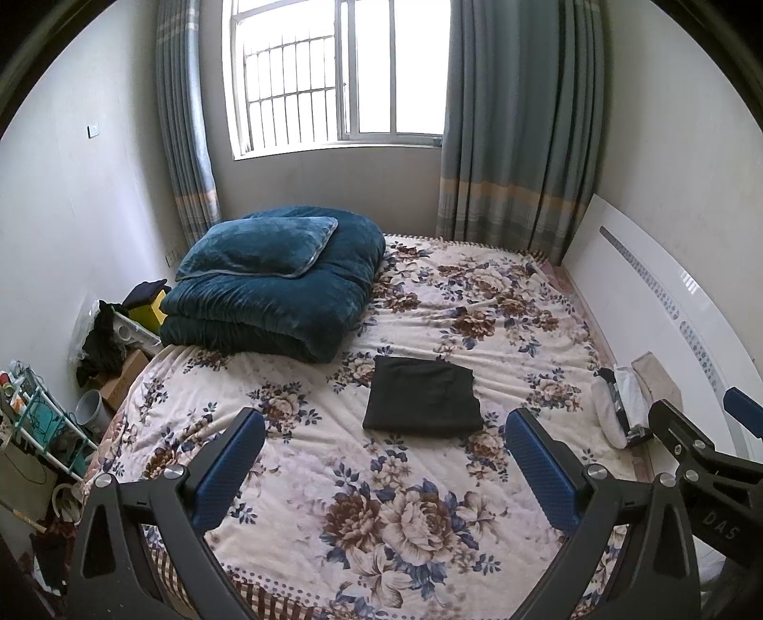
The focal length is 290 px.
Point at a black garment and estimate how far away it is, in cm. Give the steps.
Location: (423, 397)
Opposite edges: (370, 390), (479, 402)
Apparent size = √((479 - 370)² + (402 - 390)²) = 110 px
Actual size ≈ 30.9 cm
Depth = focal length · actual size / apparent size = 290 · 30.9 / 110 = 81.5 cm
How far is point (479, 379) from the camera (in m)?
0.854
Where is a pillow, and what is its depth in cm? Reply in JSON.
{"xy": [258, 248], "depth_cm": 97.8}
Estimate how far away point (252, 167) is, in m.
1.586
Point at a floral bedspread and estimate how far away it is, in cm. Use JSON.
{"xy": [415, 506], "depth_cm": 58.3}
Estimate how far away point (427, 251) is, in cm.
138.1
